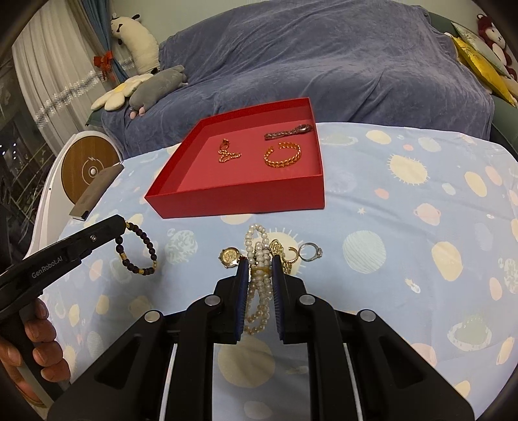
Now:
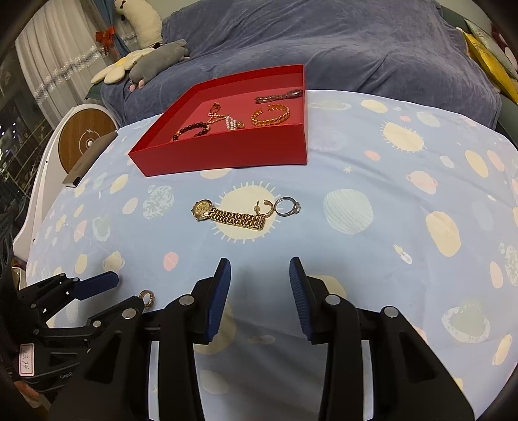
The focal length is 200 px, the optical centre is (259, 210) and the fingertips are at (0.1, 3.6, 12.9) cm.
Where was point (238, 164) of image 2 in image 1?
[259, 209]
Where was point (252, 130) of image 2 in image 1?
[272, 180]
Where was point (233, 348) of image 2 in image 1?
[274, 380]
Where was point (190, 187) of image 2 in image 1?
[212, 233]
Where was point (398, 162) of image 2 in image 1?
[405, 198]
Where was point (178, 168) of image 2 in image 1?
[197, 212]
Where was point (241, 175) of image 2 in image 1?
[262, 220]
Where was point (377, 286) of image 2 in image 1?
[391, 315]
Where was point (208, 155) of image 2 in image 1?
[227, 201]
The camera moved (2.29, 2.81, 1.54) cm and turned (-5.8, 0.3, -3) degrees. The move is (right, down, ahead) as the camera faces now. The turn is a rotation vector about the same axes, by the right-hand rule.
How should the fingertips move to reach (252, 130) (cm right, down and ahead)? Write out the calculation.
In image 1: (272, 180)
Lens distortion: too large to triangulate
Depth by eye ≈ 17.9 cm
Right of the camera ≈ -0.7 cm
Down from the camera ≈ -7.6 cm
From the fingertips = (right, down, depth) - fingertips = (-0.7, -7.6, 17.9) - (0.1, 3.6, 12.9) = (-0.8, -11.2, 5.0) cm
Would closing now pinch that exact spot? no
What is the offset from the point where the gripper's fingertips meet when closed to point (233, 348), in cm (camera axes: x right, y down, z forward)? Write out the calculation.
In image 1: (274, 380)
Lens distortion: too large to triangulate
Depth by eye ≈ 11.8 cm
Right of the camera ≈ -1.8 cm
Down from the camera ≈ 10.0 cm
From the fingertips = (right, down, depth) - fingertips = (-1.8, 10.0, 11.8) - (0.1, 3.6, 12.9) = (-1.9, 6.4, -1.1) cm
Would closing now pinch that exact spot? no
